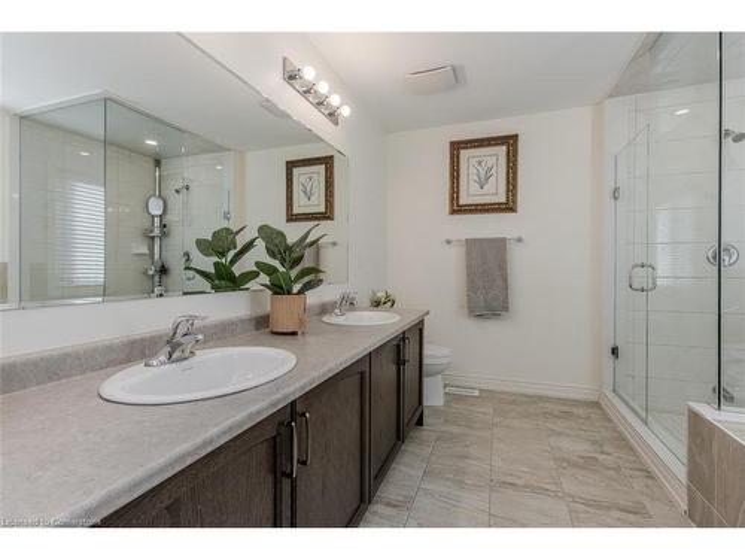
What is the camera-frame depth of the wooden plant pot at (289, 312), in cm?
137.2
